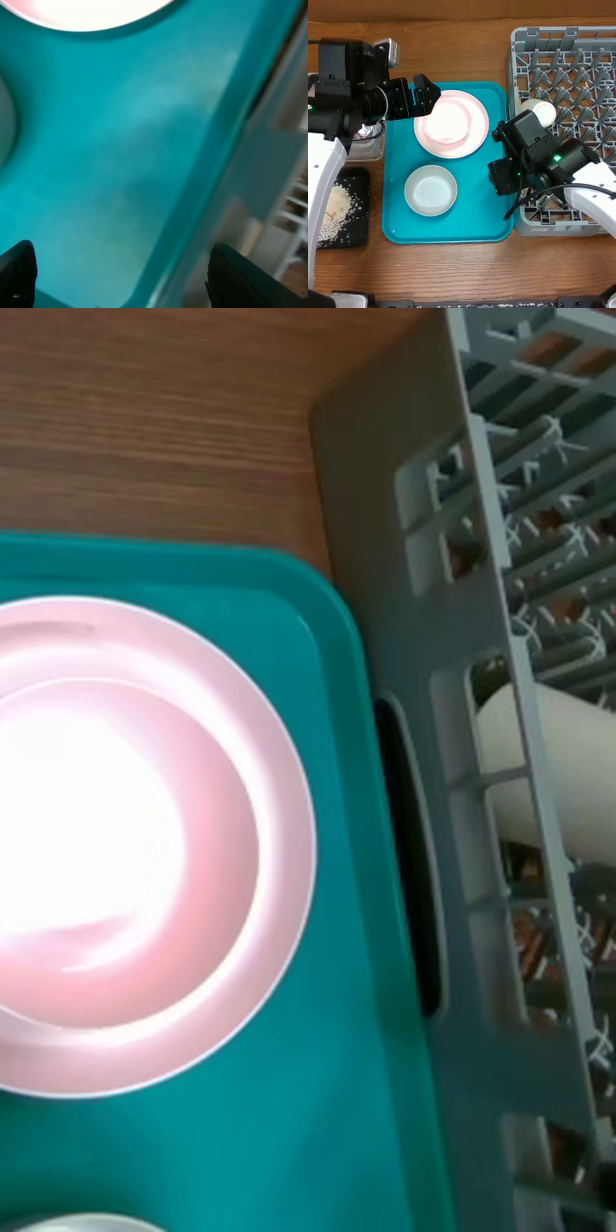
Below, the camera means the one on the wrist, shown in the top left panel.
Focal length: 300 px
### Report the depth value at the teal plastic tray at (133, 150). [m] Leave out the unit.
0.206

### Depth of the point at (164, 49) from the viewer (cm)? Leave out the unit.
19.6

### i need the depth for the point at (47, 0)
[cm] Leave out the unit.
19.3

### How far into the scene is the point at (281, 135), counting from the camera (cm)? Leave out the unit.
13.0

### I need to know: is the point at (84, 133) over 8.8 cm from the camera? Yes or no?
Yes

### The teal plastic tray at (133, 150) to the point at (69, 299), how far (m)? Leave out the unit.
0.126

